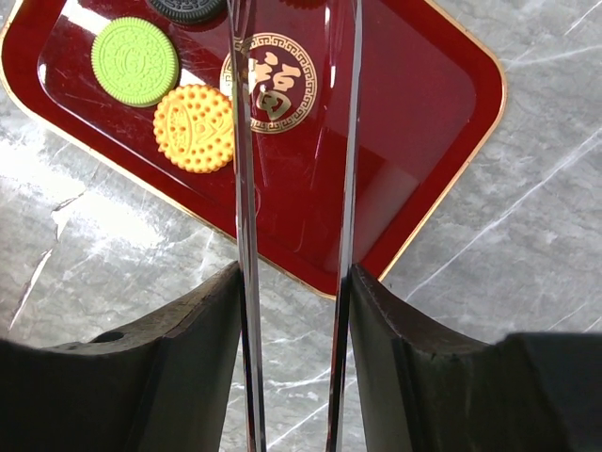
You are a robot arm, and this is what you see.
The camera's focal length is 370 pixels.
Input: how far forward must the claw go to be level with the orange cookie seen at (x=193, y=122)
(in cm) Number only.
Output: 9
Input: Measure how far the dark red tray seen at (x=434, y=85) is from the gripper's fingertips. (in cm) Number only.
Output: 15
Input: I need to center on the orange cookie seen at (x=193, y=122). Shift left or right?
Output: left
